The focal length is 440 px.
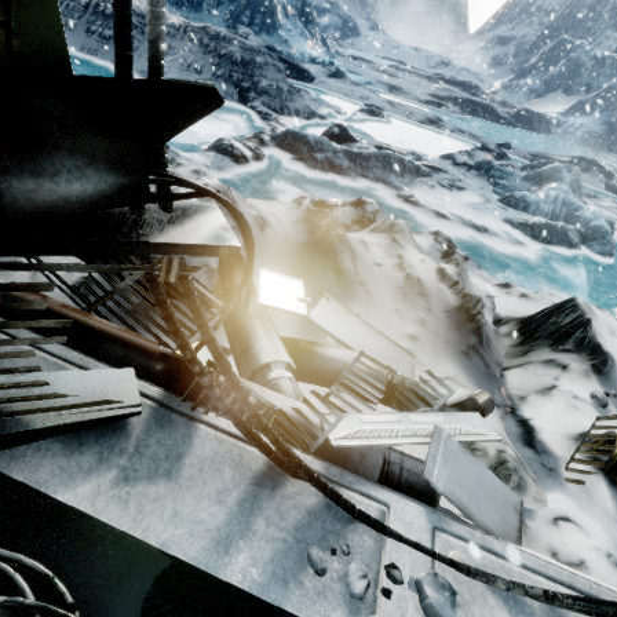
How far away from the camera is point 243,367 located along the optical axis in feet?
7.91

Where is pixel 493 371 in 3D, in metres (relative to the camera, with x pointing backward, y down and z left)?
(-3.81, 0.52, -1.55)

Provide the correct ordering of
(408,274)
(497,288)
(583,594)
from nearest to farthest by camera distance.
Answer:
(583,594), (408,274), (497,288)

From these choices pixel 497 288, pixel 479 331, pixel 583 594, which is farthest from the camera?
pixel 497 288

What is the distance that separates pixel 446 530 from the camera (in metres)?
1.85

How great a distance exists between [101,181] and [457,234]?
28.2 feet

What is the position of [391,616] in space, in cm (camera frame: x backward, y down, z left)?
(-151, 102, -27)

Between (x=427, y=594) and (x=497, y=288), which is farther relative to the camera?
(x=497, y=288)

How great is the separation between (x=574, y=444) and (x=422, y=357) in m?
1.11

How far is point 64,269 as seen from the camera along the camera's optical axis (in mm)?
1246

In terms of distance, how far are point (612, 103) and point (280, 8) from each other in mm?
28596

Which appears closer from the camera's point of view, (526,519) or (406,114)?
(526,519)

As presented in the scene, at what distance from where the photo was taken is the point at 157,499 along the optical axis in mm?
1560

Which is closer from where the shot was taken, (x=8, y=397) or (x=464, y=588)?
(x=8, y=397)

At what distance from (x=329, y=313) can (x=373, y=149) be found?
873cm

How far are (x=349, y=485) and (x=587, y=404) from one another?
7.73 ft

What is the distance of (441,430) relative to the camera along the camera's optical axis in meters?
2.16

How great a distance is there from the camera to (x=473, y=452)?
8.70 feet

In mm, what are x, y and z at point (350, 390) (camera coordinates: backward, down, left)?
(-2553, 468, -233)

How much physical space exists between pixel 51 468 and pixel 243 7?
90.0 ft

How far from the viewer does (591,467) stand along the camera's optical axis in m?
2.81

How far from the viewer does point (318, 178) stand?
9.22m

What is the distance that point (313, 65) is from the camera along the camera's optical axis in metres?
21.8
